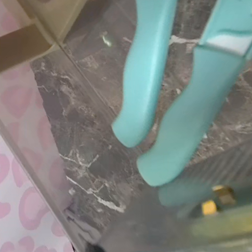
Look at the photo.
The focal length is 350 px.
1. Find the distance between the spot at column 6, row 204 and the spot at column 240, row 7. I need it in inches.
I get 21.9in.
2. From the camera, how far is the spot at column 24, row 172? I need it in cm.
Looks like 62.5cm.
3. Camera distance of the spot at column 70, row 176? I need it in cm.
Estimated at 61.7cm.
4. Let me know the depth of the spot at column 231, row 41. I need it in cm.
Maybe 14.3cm.
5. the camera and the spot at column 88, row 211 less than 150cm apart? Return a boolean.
True
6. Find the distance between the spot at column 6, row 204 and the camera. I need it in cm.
Roughly 60.3cm from the viewpoint.
